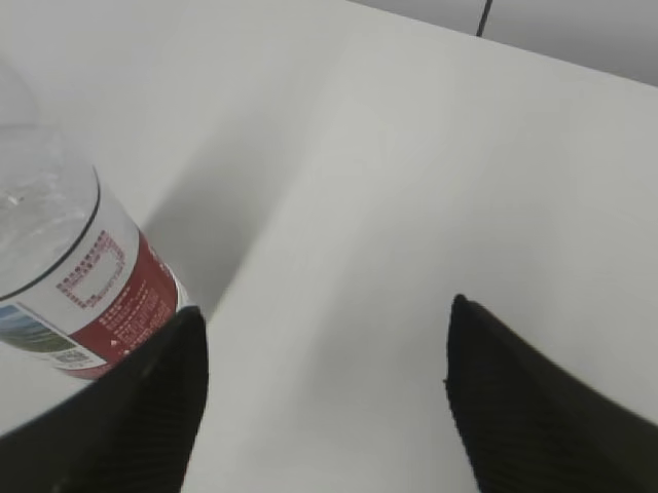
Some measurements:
Need depth of the spot at pixel x=181, y=251 from the camera. (Unit: cm) Say it as you would aloud.
Twenty-nine centimetres.
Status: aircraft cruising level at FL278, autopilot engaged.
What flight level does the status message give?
FL278
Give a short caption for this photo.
Open gripper above a pale table
Depth check: which is nearer the camera, the bottle at x=73, y=277 or the spot at pixel x=385, y=39?
The bottle at x=73, y=277.
Tell me which of the spot at pixel x=444, y=171 and the spot at pixel x=300, y=46 is more distant from the lens.
The spot at pixel x=300, y=46.
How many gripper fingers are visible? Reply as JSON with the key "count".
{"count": 2}
Along the camera's depth axis, how much farther is the spot at pixel x=2, y=269 than the spot at pixel x=635, y=469? (Unit: cm) Say it as you would aloud.
Eight centimetres.
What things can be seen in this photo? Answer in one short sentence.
A clear plastic container with a red and white label, a pale tabletop and two dark gripper fingers are in view.
